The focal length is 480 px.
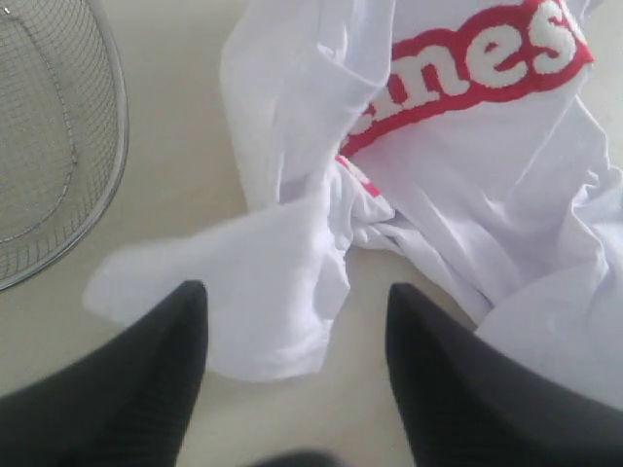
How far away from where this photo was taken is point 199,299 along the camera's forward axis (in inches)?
4.26

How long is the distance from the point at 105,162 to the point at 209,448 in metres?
0.20

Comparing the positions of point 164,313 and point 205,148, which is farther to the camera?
point 205,148

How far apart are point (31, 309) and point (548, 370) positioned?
14.31 inches

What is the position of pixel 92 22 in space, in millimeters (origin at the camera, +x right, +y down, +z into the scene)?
(-140, -122, 312)

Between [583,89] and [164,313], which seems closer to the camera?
[164,313]

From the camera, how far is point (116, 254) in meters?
0.33

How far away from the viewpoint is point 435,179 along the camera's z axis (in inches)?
14.32

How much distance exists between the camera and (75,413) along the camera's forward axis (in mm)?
59

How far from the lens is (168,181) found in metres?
0.35

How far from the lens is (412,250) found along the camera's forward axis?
36.2 cm

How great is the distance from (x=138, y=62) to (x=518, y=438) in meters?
0.38

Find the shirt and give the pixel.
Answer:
(467,146)

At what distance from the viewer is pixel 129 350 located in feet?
0.27

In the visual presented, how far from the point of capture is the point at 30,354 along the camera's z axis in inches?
12.13

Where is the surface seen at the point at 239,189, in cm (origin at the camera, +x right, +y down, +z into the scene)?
(-5.3, -1.7, 36.1)

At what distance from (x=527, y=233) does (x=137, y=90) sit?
1.039 feet

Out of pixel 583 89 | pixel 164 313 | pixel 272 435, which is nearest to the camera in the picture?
pixel 164 313
